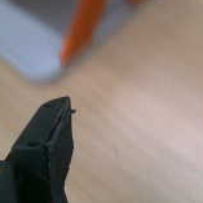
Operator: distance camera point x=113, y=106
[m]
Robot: About 0.254m
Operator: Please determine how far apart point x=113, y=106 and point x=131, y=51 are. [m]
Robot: About 0.068m
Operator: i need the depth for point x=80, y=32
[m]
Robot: About 0.253m
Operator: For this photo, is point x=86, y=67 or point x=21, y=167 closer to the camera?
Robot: Point x=21, y=167
